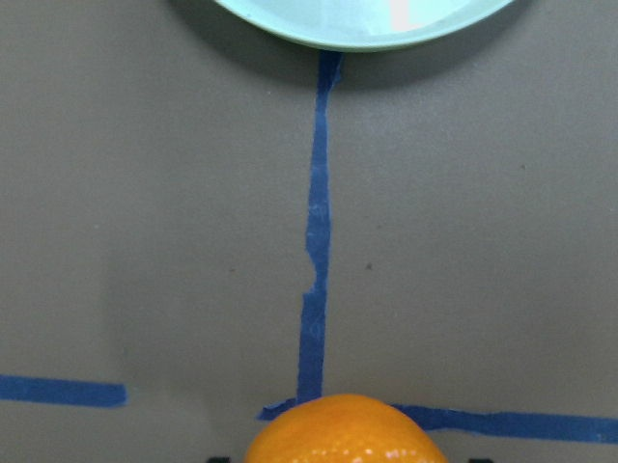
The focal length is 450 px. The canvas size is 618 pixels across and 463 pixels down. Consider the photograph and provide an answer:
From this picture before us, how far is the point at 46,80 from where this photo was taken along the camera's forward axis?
187 millimetres

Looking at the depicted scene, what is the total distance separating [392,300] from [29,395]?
0.487 ft

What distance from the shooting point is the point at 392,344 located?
0.175m

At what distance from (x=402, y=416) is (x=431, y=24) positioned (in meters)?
0.149

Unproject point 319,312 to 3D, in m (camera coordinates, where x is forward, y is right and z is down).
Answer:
(0.176, 0.004, 0.032)

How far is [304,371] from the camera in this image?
0.174 metres

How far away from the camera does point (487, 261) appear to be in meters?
0.177

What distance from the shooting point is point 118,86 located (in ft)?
0.611

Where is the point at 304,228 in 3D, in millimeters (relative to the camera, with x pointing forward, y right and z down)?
(179, -2, -1)

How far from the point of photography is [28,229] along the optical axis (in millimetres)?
182

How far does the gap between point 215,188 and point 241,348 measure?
0.213ft

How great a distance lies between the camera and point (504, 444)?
0.170 m

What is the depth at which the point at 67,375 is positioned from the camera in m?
0.176

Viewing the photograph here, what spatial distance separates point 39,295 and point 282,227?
0.334ft

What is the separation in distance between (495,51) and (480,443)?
157 mm

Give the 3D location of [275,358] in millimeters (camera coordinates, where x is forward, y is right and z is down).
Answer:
(175, -14, 50)

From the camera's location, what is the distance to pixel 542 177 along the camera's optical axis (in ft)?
0.588
